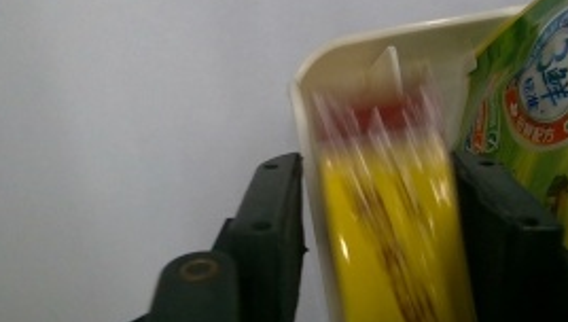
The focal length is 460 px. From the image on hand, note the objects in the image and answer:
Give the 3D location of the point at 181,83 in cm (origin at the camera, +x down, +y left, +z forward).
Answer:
(-3.4, 4.4, 20.8)

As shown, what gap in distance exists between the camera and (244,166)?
0.207m

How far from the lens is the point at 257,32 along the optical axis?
209 mm

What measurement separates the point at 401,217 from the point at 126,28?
0.531 ft

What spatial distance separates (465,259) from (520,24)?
10.7 centimetres

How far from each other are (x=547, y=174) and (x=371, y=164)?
51 mm

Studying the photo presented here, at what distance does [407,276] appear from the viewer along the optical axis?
0.315ft

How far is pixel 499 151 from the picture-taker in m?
0.139

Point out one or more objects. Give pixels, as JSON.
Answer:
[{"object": "bin wall", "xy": [312, 115]}]

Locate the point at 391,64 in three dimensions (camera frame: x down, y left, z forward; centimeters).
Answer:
(-3.1, -3.5, 14.7)

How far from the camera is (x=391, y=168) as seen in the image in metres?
0.100

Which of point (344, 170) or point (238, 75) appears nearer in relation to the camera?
point (344, 170)

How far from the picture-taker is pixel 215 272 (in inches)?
2.70

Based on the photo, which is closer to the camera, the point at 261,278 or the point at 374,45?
the point at 261,278

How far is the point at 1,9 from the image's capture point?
206mm

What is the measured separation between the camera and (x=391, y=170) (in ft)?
0.327

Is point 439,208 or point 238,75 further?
point 238,75
